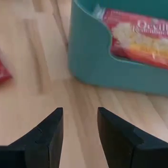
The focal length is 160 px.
Taken left-right from the claw, the basket at (125, 75) is located 7.4 cm to the right.
Along the gripper's pointing direction, the basket at (125, 75) lies ahead of the fingertips by 12.2 cm.
